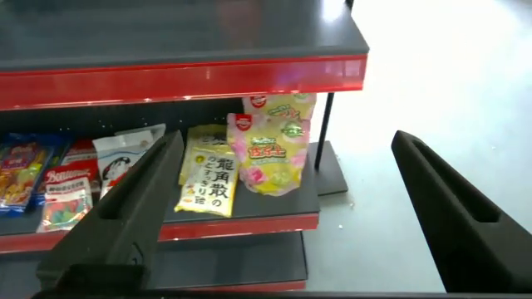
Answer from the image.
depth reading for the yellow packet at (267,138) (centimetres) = 56.8
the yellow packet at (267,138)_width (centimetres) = 15.1
